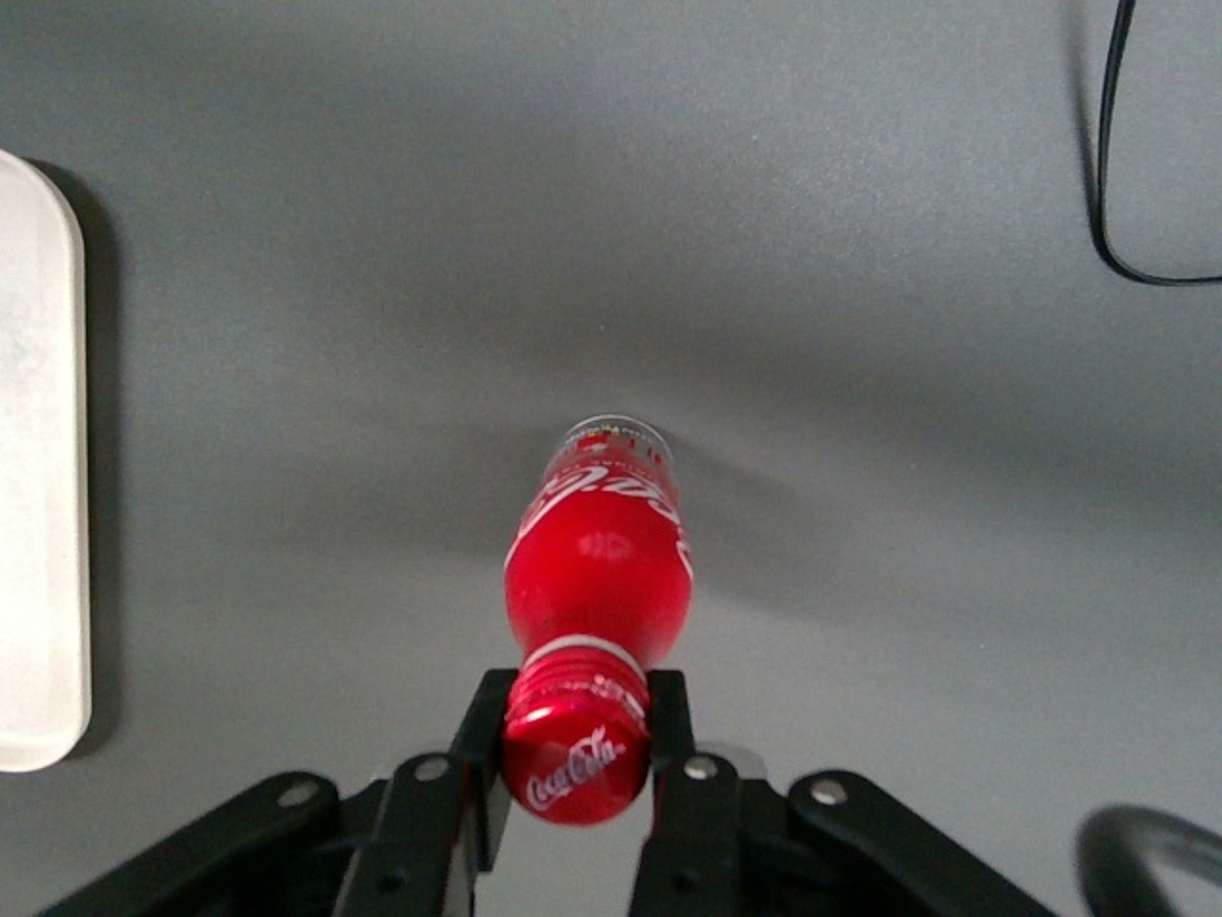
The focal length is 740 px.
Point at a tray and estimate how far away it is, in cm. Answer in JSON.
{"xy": [39, 478], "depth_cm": 30.2}
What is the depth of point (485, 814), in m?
0.122
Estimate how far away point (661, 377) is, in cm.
29.4
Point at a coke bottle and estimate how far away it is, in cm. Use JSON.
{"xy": [596, 556], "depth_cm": 16.7}
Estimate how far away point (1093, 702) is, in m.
0.328
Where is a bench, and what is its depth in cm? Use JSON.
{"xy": [860, 287], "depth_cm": 28.5}
